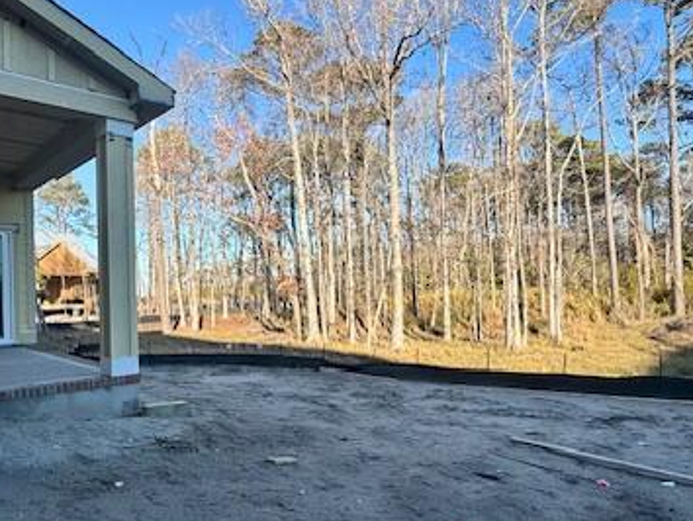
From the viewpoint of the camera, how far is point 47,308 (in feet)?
57.1

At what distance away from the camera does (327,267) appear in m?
16.1

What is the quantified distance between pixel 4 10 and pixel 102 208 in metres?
1.78

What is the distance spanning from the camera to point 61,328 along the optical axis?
14.4 metres

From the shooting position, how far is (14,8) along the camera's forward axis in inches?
177

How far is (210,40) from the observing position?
1440 cm

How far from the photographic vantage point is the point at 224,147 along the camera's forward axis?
1613 centimetres

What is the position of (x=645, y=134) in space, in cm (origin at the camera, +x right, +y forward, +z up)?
(907, 1829, 383)

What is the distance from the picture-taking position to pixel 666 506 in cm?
346

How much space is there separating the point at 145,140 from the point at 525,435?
14555 millimetres

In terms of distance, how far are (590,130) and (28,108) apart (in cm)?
1631

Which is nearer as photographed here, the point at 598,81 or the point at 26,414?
the point at 26,414

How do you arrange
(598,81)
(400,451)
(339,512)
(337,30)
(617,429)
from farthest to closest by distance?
1. (598,81)
2. (337,30)
3. (617,429)
4. (400,451)
5. (339,512)

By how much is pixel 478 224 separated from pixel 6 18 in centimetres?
1376

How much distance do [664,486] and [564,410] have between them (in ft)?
7.94

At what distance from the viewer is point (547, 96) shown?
532 inches

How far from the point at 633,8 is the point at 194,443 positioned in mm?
16784

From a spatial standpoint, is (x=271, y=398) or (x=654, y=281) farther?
(x=654, y=281)

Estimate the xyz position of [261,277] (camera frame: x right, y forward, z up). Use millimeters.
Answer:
(-3363, 20873, -667)

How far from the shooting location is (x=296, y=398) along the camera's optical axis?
652 cm

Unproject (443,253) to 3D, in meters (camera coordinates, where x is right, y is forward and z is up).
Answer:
(2.46, 14.90, 0.14)

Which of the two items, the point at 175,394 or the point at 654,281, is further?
the point at 654,281

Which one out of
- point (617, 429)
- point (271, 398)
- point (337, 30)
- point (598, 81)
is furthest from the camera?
point (598, 81)
